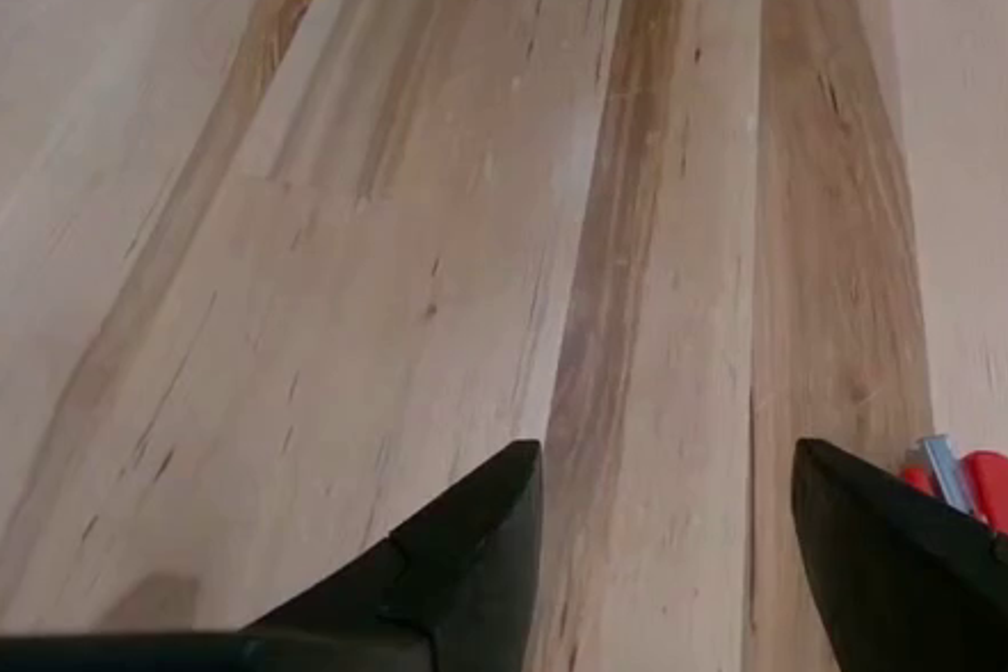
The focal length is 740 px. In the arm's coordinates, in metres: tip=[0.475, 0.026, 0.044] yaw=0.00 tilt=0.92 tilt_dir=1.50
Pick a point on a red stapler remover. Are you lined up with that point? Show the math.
Red stapler remover: pixel (977, 490)
Going straight down, the gripper lands at: (637, 556)
Offset right in the picture ≈ 0.068 m
Offset up in the picture ≈ 0.012 m
Picture right, in the arm's axes = (cos(yaw), sin(yaw)) = (cos(0.00), sin(0.00)) = (1.000, 0.000)
Picture up, in the arm's axes = (-sin(yaw), cos(yaw)) = (0.000, 1.000)
Move = offset right × picture right + offset up × picture up = 0.068 × (1.000, 0.000) + 0.012 × (0.000, 1.000) = (0.068, 0.012) m
Goal = tip + move = (0.475, 0.026) + (0.068, 0.012) = (0.543, 0.038) m
Length of the move = √(0.068² + 0.012²) = 0.069 m
Lined up (within 0.02 m)? 0.069 ≥ 0.02, so no
